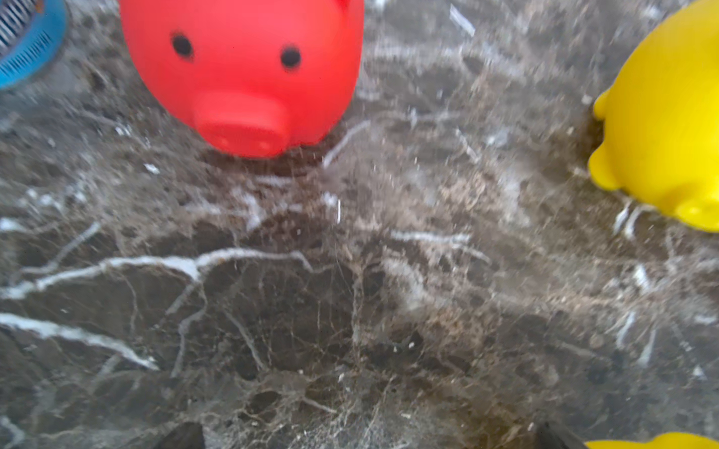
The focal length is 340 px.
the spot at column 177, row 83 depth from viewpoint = 133 millimetres.
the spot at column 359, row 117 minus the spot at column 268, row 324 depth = 46 millimetres.
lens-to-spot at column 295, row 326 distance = 173 millimetres.
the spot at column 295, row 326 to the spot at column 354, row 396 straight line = 44 millimetres.
